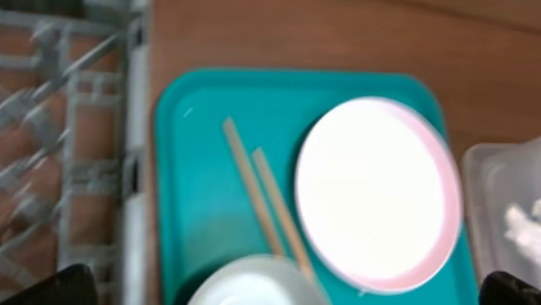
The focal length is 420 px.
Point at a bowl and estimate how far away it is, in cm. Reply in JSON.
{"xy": [375, 171], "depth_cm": 42.4}
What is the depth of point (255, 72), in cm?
39.0
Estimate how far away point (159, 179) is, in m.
0.335
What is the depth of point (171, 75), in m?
0.376
